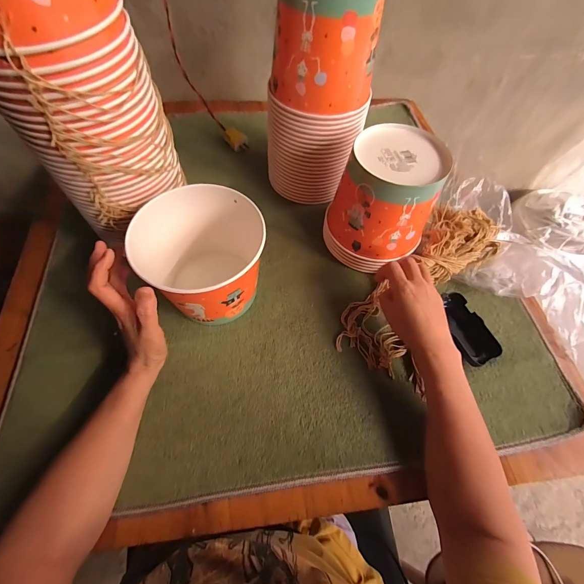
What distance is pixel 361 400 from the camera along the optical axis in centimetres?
39.9

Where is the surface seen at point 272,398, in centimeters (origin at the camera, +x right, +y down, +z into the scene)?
(-2.7, 14.5, 39.5)

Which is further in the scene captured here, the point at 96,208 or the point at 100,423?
the point at 96,208

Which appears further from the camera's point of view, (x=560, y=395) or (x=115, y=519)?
(x=560, y=395)

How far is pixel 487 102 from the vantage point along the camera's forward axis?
33.55 inches

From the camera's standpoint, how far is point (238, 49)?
0.657 metres

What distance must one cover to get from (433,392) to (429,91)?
81.7 centimetres

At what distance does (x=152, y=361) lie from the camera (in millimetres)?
351

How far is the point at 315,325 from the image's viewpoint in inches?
17.74

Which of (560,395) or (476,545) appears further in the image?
(560,395)

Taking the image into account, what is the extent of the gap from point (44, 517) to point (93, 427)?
0.082 metres

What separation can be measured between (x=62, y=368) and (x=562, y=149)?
1.508 metres

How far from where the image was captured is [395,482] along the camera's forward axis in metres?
0.361

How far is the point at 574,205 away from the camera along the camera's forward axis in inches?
38.28

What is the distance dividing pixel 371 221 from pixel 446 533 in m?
0.381

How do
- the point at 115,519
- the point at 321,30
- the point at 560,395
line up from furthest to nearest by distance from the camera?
1. the point at 560,395
2. the point at 321,30
3. the point at 115,519

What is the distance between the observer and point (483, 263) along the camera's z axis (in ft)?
1.575

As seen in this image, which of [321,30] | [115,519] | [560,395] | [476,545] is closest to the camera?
[476,545]

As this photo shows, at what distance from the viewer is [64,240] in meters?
0.507

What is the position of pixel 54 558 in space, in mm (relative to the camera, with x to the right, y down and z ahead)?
(-226, 254, 272)

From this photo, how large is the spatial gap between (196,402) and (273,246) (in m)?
0.278

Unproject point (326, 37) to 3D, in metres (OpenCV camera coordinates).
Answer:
(0.041, -0.310, 0.366)

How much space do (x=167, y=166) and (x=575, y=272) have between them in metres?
0.641
